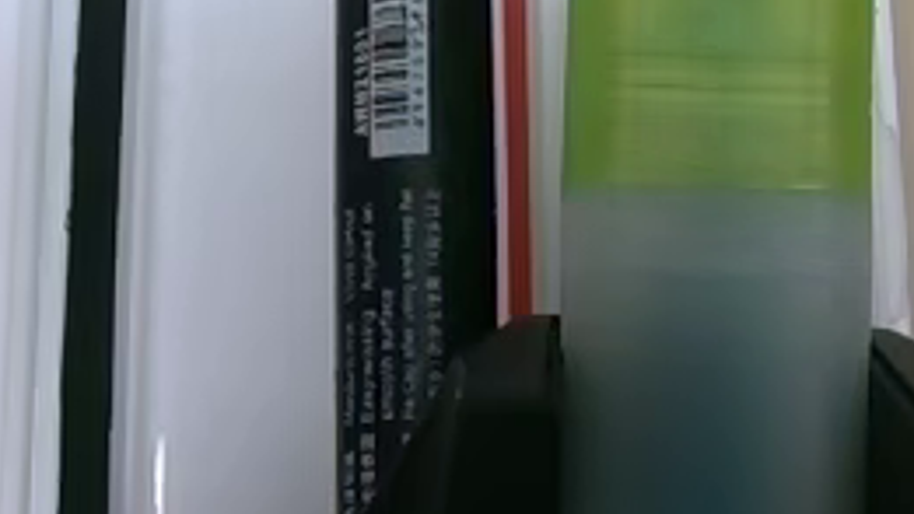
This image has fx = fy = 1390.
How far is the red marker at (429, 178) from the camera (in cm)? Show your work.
Physical size ≈ 1.7 cm
Edges: (334, 180), (491, 178)
Apparent size = √((491 - 334)² + (180 - 178)²) = 157 px
Distance from the camera = focal length · physical size / apparent size = 1390 · 1.7 / 157 = 15.1 cm
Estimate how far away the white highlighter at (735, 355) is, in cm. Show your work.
Physical size ≈ 2.4 cm
Edges: (566, 352), (867, 358)
Apparent size = √((867 - 566)² + (358 - 352)²) = 301 px
Distance from the camera = focal length · physical size / apparent size = 1390 · 2.4 / 301 = 11.1 cm
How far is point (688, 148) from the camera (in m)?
0.113
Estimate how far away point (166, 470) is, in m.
0.150
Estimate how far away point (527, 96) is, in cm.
14.9
